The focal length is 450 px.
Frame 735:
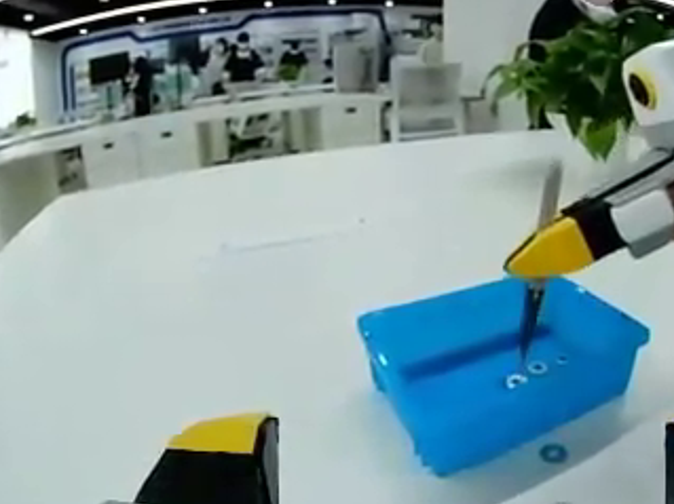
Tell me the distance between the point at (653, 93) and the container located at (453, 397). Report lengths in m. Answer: Around 0.236 m.
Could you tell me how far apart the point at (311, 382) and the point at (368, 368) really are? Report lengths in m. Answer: Around 0.046 m.
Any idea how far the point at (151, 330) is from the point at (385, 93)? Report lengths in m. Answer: Around 3.039 m.
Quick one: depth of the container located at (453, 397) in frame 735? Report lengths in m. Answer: Around 0.289 m.
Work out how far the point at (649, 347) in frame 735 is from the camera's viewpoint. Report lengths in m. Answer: Around 0.291 m.
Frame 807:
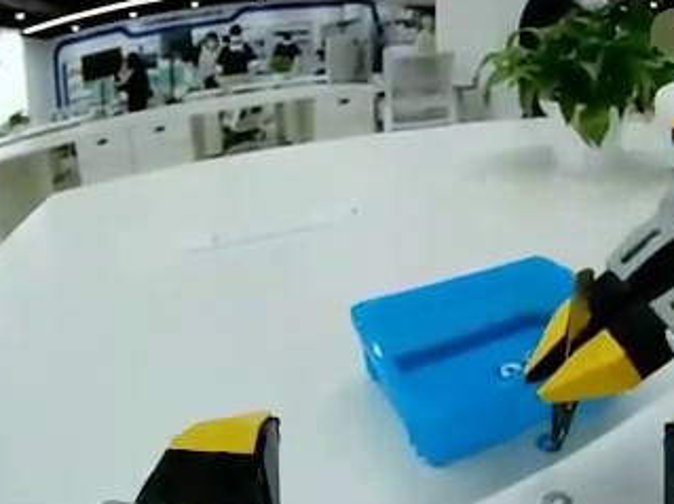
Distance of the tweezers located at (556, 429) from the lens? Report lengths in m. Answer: Around 0.203 m.
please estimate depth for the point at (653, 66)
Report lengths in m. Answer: Around 0.534 m.
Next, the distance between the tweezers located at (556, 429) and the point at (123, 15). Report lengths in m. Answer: Around 6.106 m.
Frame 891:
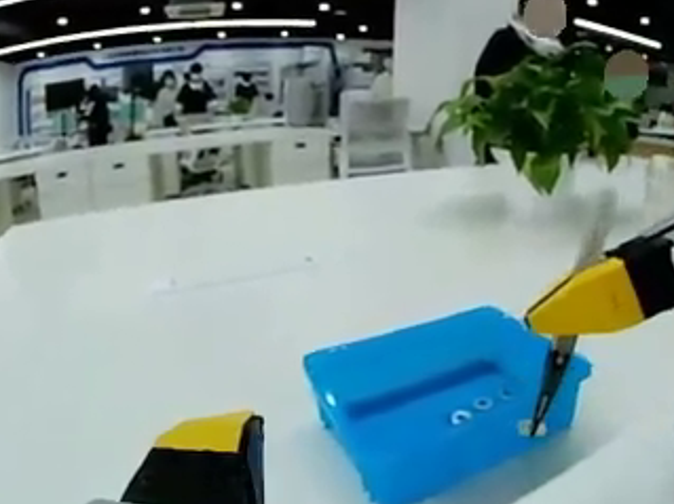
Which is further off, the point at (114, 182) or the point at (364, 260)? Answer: The point at (114, 182).
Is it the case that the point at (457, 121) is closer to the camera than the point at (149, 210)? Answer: Yes.
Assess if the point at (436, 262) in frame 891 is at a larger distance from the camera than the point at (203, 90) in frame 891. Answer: No.
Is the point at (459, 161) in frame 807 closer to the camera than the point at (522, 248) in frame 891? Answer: No.
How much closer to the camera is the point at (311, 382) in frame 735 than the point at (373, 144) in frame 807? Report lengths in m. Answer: 0.739 m.
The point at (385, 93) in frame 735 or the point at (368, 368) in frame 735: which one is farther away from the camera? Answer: The point at (385, 93) in frame 735.
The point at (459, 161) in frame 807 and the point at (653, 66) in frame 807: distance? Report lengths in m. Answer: Around 0.419 m.
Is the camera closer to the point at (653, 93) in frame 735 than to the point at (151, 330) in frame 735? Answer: Yes.
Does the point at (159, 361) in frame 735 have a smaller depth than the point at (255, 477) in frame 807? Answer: No.
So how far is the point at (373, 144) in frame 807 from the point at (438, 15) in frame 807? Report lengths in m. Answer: Around 3.107 m.
